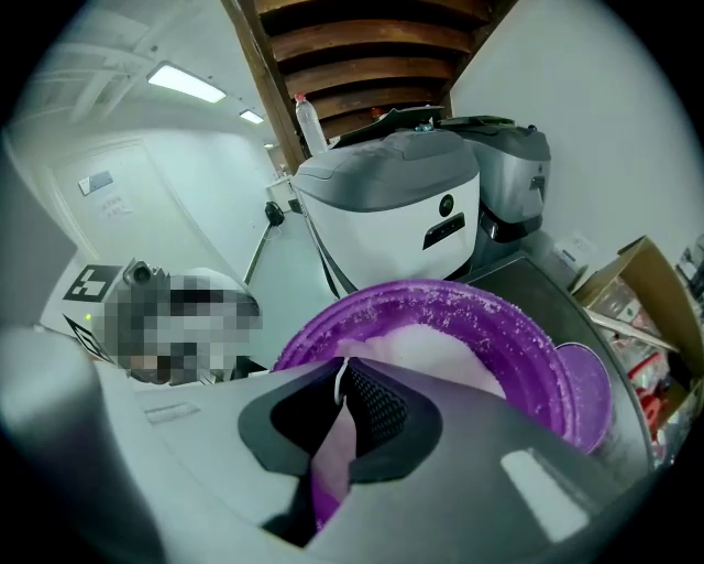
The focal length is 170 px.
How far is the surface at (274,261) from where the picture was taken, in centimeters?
The camera is 230.9 centimeters from the surface at (274,261).
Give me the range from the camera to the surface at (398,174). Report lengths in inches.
Close to 10.8 inches.
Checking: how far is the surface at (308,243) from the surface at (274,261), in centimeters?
It's about 56.7 centimeters.
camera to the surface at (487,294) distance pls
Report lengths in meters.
The depth is 0.082 meters.
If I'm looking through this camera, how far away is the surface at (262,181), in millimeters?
3297 millimeters, roughly.
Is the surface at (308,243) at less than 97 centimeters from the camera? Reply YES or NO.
NO
